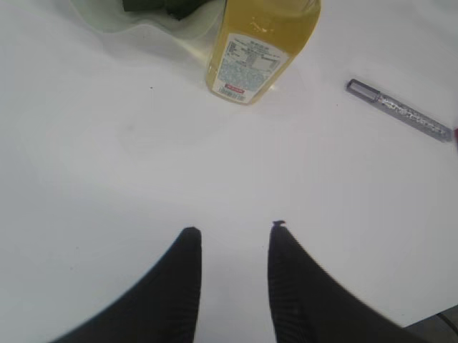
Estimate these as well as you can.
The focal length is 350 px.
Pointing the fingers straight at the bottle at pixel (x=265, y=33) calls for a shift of nineteen millimetres to the right and sixty-seven millimetres up.
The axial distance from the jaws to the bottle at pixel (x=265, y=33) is one hundred thirty-four millimetres.
